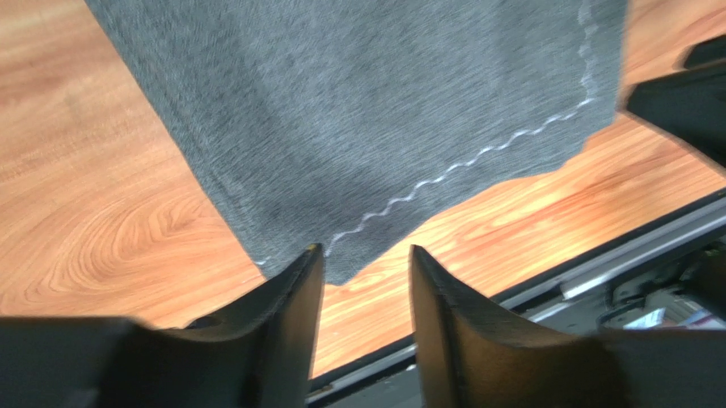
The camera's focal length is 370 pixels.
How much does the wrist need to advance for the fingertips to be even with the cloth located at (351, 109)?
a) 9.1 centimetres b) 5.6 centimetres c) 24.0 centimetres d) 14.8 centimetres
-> a
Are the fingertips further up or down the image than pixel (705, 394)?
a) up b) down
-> a
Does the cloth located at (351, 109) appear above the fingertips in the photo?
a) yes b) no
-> a
